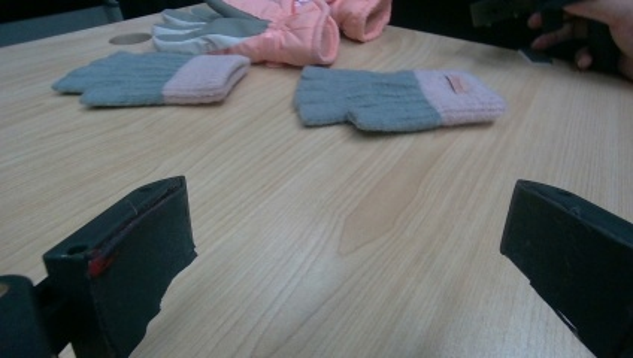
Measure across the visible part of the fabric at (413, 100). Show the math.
True size ≈ 16.3 cm
Edges: (294, 98), (505, 103)
Size in the image = √((505 − 294)² + (103 − 98)²) = 211 px
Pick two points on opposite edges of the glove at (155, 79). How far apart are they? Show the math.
True size ≈ 15.8 cm
Edges: (63, 79), (241, 79)
Size in the image = 241 − 63 = 178 px
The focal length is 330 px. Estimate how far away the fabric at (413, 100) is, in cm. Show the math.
Distance from the camera = focal length × true size ÷ size in the image = 330 × 16.3 ÷ 211 = 25.5 cm
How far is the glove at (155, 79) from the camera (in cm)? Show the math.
Distance from the camera = focal length × true size ÷ size in the image = 330 × 15.8 ÷ 178 = 29.3 cm
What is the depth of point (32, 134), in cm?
23.3
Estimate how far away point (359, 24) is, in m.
0.37
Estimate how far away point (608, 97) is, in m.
0.29
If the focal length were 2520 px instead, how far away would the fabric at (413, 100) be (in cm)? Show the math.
Distance from the camera = focal length × true size ÷ size in the image = 2520 × 16.3 ÷ 211 = 194.7 cm
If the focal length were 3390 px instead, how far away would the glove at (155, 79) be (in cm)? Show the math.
Distance from the camera = focal length × true size ÷ size in the image = 3390 × 15.8 ÷ 178 = 300.9 cm
